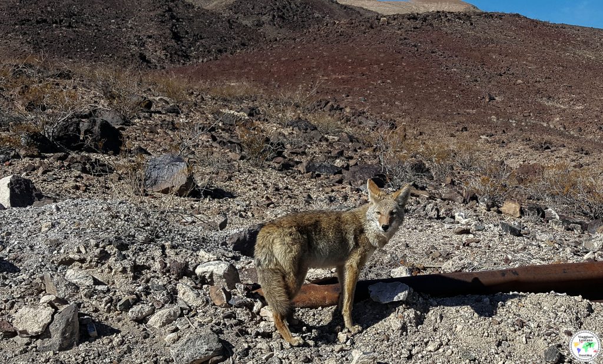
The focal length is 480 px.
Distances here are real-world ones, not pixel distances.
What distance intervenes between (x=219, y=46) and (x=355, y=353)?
32.0 meters

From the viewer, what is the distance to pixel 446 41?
2955cm

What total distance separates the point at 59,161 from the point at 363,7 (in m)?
61.4

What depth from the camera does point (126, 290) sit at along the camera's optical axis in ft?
13.8

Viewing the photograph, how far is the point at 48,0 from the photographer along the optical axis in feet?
109

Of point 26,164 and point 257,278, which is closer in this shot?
point 257,278

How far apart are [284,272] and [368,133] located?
10.8m

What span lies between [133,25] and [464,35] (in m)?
22.3

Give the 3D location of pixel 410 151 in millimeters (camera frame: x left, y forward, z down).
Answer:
(-2796, 12453, -796)

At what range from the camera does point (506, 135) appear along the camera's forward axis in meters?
15.9

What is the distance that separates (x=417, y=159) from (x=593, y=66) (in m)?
20.8

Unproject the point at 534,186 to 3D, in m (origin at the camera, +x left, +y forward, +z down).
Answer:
(-4.72, 9.77, 0.09)

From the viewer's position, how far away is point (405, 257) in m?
6.21

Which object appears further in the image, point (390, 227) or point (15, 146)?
point (15, 146)

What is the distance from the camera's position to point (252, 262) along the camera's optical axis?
17.1ft

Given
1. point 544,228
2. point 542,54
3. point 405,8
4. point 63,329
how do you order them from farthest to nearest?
point 405,8, point 542,54, point 544,228, point 63,329

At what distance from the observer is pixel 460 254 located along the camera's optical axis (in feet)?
20.5

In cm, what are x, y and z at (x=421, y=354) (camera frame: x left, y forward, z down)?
(-98, 393, 140)

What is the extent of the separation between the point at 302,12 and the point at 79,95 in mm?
34224

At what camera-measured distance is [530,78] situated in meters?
24.3

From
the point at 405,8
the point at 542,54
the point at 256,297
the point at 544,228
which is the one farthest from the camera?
the point at 405,8

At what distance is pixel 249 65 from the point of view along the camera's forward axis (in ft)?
87.5

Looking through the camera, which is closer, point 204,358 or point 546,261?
point 204,358
